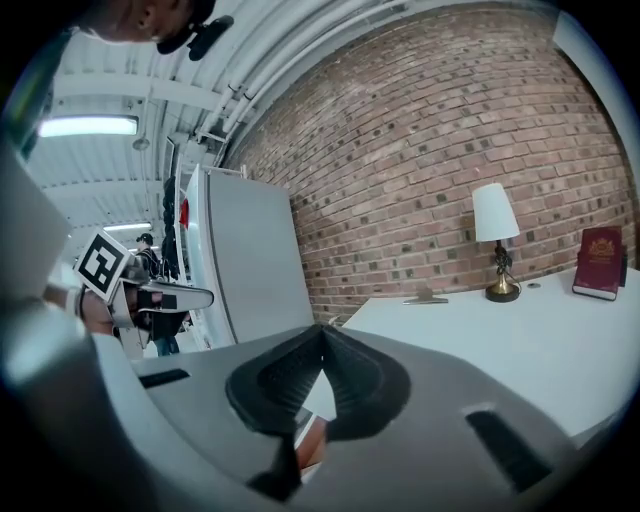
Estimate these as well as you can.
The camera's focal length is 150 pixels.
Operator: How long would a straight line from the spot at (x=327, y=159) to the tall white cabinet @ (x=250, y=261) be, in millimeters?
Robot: 707 mm or so.
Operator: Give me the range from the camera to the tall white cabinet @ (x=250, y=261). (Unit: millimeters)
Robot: Roughly 657 mm from the viewpoint.
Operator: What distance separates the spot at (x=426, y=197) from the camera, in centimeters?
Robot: The depth is 54.2 cm.
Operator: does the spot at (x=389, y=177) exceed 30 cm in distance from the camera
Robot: Yes.
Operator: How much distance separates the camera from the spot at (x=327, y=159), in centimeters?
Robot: I'd estimate 80.8 cm.
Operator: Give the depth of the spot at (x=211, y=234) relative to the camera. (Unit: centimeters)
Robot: I'd say 53.1 cm.
